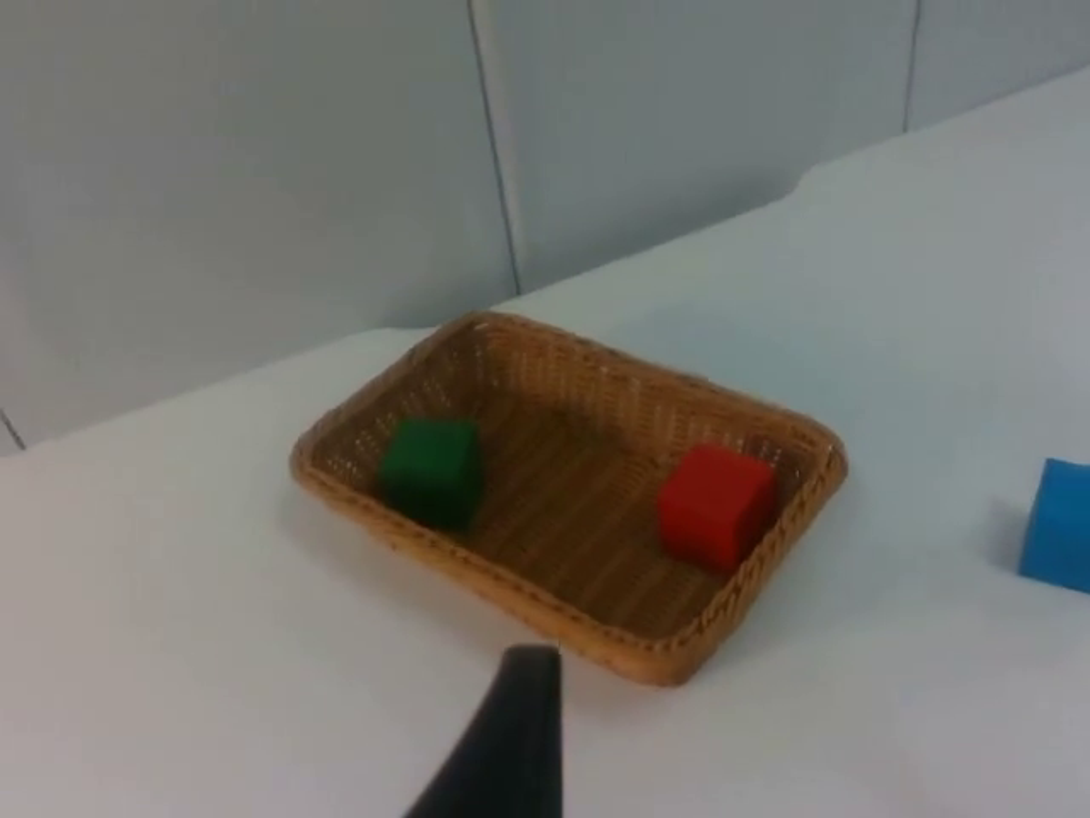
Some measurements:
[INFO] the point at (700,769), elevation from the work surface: 0.0 centimeters
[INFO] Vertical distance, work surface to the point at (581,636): 6.1 centimeters
